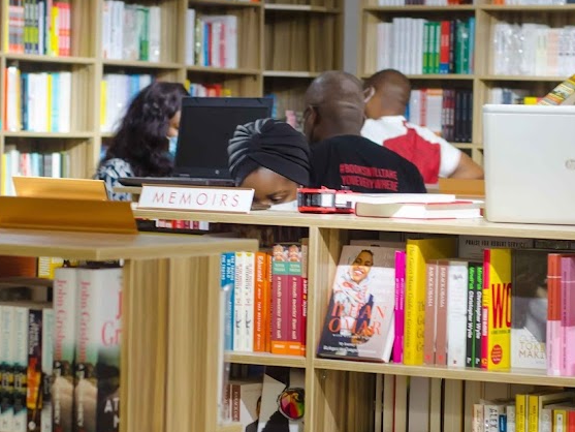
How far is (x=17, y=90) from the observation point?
7129 millimetres

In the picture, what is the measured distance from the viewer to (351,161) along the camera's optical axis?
457 cm

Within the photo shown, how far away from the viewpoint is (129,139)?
6.30m

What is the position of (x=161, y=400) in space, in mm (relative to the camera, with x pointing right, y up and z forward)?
(-222, -326, 2699)

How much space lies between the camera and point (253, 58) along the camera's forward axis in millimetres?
8232

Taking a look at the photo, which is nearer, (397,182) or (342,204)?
(342,204)

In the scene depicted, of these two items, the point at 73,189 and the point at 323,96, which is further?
the point at 323,96

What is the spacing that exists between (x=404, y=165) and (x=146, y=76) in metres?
3.31

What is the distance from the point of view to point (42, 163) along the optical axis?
737 cm

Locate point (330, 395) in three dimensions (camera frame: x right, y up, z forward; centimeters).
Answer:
(11, -46, 387)

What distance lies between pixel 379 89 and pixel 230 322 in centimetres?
337

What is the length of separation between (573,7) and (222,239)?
196 inches

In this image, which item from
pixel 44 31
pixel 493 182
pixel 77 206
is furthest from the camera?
pixel 44 31

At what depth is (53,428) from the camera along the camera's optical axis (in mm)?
2689

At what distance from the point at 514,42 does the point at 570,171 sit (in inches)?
170

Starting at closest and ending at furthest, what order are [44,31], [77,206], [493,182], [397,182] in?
[77,206], [493,182], [397,182], [44,31]

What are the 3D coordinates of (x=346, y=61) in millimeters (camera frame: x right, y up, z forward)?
(338, 888, 8660)

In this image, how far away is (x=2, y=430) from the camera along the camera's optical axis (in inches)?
110

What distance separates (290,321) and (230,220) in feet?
0.99

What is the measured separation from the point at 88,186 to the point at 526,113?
1.08 m

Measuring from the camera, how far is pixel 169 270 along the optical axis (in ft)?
8.80

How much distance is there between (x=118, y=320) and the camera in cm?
264

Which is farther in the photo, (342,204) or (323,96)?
(323,96)
